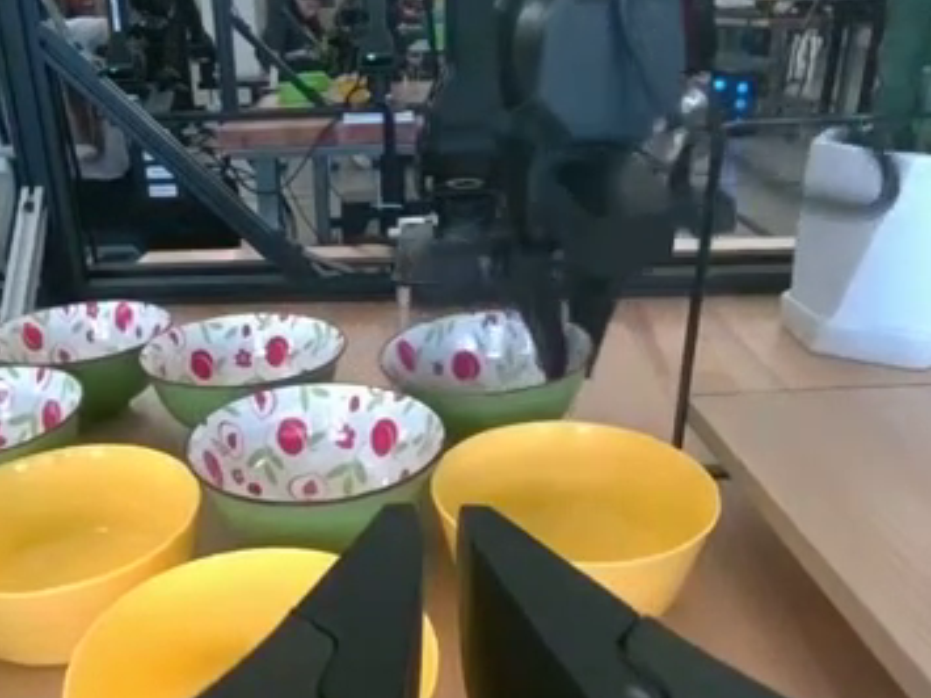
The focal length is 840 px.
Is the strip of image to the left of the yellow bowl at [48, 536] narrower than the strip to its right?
yes
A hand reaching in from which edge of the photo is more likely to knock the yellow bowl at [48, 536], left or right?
left
